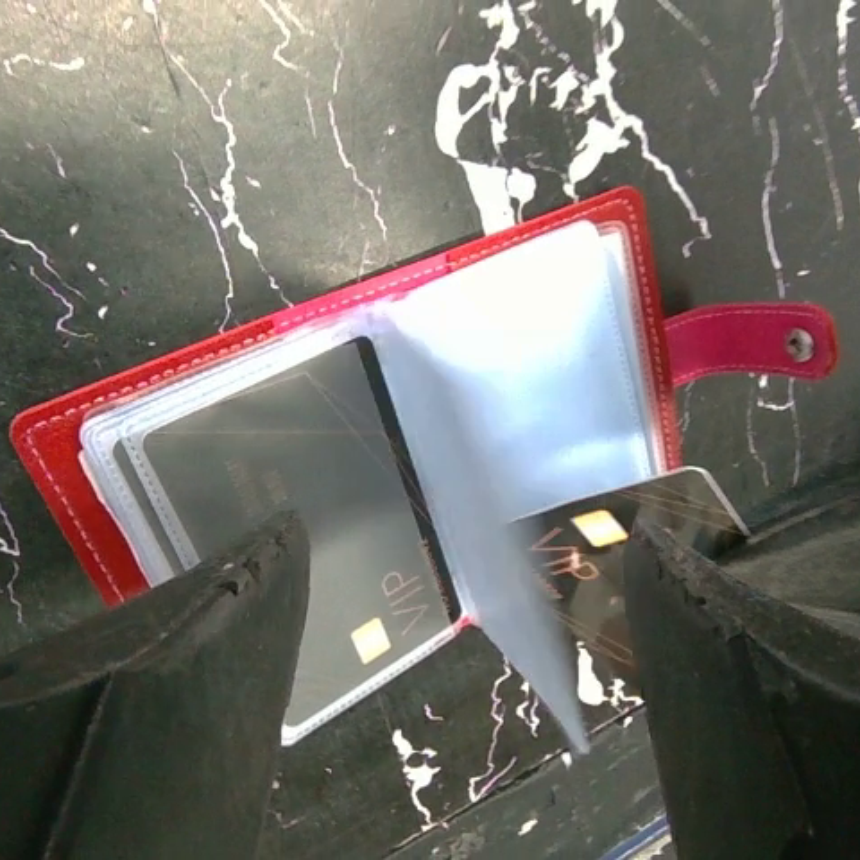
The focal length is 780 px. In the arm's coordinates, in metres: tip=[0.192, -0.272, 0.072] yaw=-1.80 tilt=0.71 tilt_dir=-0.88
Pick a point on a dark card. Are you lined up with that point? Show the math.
Dark card: pixel (291, 447)
Going straight down, the gripper lands at: (383, 461)
Error right in the image ≈ -0.022 m
Error up in the image ≈ 0.007 m
Image right, in the arm's axes = (cos(yaw), sin(yaw)) = (cos(-1.80), sin(-1.80)) = (-0.227, -0.974)
Image up, in the arm's axes = (-sin(yaw), cos(yaw)) = (0.974, -0.227)
Move = error right × image right + error up × image up = -0.022 × (-0.227, -0.974) + 0.007 × (0.974, -0.227) = (0.012, 0.020) m
Goal = tip + move = (0.192, -0.272) + (0.012, 0.020) = (0.204, -0.252) m
Distance to move = √(0.012² + 0.020²) = 0.023 m
Lined up (within 0.02 m)? 0.023 ≥ 0.02, so no
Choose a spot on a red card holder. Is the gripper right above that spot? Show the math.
Red card holder: pixel (724, 339)
Going straight down, the gripper lands at: (383, 461)
Error right in the image ≈ 0.109 m
Error up in the image ≈ 0.018 m
Image right, in the arm's axes = (cos(yaw), sin(yaw)) = (cos(-1.80), sin(-1.80)) = (-0.227, -0.974)
Image up, in the arm's axes = (-sin(yaw), cos(yaw)) = (0.974, -0.227)
Move = error right × image right + error up × image up = 0.109 × (-0.227, -0.974) + 0.018 × (0.974, -0.227) = (-0.007, -0.110) m
Goal = tip + move = (0.192, -0.272) + (-0.007, -0.110) = (0.185, -0.382) m
Distance to move = √((-0.007)² + (-0.110)²) = 0.110 m
Lined up (within 0.02 m)? 0.110 ≥ 0.02, so no
